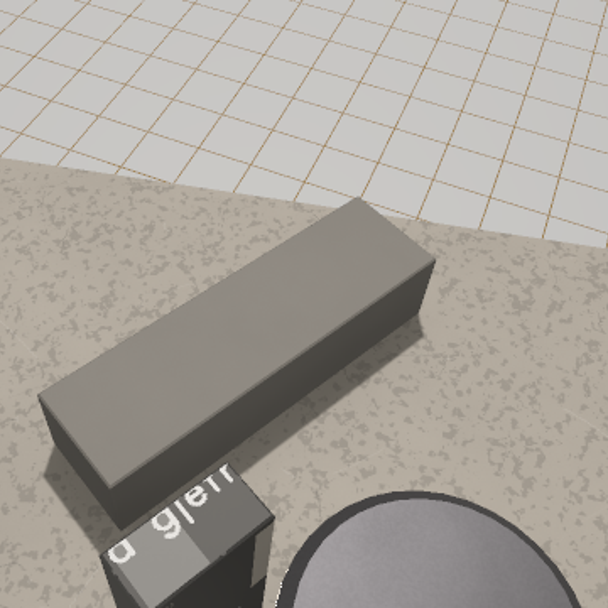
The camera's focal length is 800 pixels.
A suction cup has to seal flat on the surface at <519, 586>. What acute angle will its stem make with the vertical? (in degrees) 0 degrees
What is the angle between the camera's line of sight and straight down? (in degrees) 38 degrees
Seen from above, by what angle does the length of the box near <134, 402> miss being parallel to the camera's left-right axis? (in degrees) 42 degrees
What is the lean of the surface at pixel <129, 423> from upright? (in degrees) 90 degrees
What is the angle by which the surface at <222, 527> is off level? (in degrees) 0 degrees
